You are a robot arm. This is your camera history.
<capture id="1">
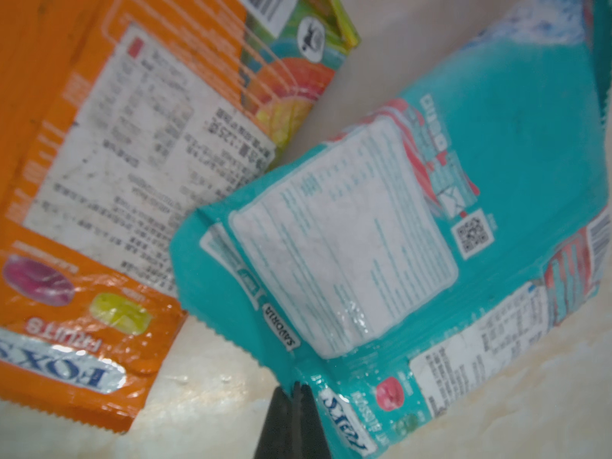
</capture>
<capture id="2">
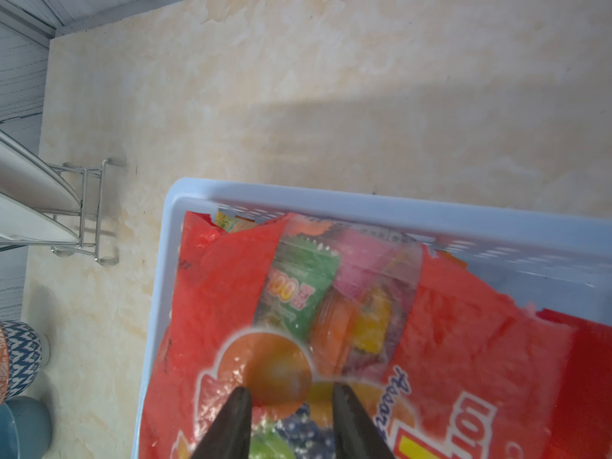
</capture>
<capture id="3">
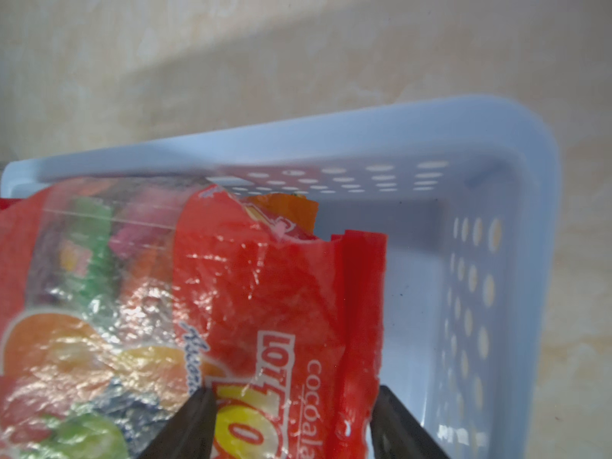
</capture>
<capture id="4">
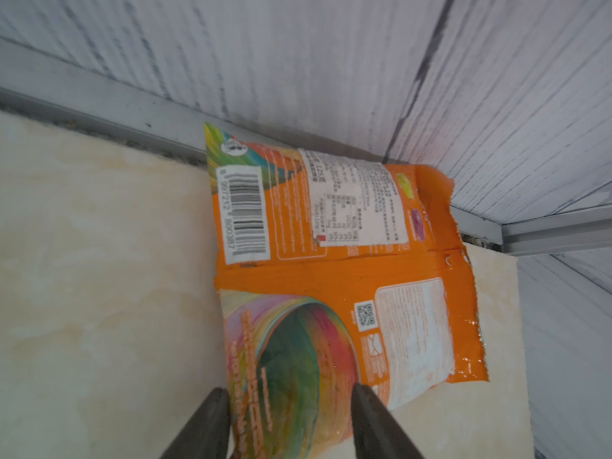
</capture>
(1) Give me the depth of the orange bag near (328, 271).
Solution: 10.8 cm.
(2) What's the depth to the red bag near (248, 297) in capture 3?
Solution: 7.8 cm.
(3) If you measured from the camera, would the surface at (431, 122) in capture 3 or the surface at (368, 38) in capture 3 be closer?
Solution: The surface at (431, 122) in capture 3.
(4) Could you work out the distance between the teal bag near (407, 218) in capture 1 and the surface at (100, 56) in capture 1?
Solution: 10.0 cm.
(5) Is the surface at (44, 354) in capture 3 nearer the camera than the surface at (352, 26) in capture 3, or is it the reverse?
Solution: The surface at (44, 354) in capture 3.
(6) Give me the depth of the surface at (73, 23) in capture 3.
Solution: 24.0 cm.
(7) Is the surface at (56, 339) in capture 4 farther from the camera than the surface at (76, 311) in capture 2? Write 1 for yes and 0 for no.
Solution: 0
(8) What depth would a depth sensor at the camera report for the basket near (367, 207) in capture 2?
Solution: 11.9 cm.
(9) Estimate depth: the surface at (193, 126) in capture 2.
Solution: 28.2 cm.
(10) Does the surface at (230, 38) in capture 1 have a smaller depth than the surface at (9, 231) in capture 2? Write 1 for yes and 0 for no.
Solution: 1
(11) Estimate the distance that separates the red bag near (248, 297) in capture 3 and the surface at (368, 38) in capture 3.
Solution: 14.5 cm.
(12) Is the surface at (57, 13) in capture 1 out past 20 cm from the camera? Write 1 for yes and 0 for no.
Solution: 0
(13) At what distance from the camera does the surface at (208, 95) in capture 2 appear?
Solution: 27.5 cm.
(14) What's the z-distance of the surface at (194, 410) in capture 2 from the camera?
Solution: 10.2 cm.
